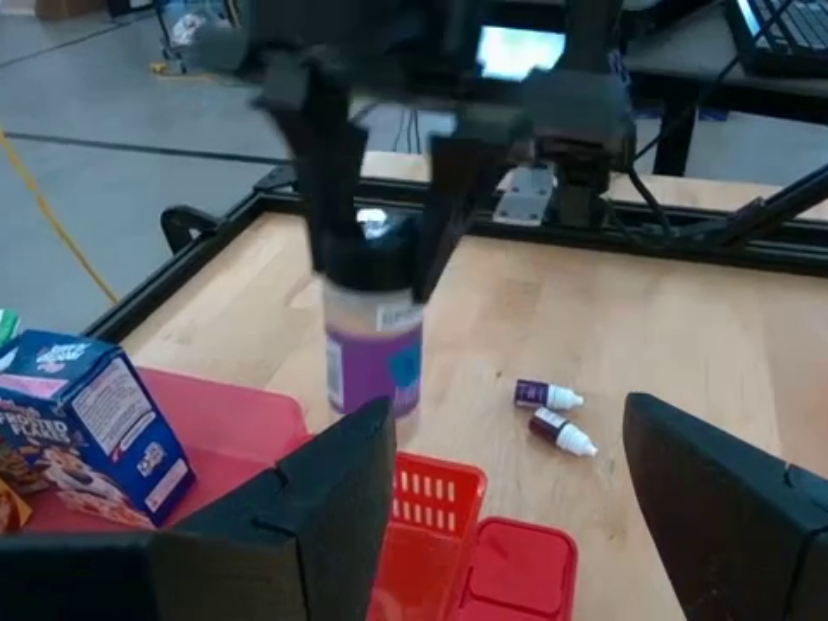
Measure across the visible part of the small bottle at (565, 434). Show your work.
Real size ≈ 4.7 cm
Edges: (532, 415), (595, 451)
Size in pixels = √((595 - 532)² + (451 - 415)²) = 73 px
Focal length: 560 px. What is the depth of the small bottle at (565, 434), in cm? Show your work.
Depth = focal length · real size / size in pixels = 560 · 4.7 / 73 = 36.1 cm
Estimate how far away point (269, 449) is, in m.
0.373
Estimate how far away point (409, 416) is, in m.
0.292
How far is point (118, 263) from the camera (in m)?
2.119
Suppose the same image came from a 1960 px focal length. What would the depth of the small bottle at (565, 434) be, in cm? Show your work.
Depth = focal length · real size / size in pixels = 1960 · 4.7 / 73 = 126.2 cm
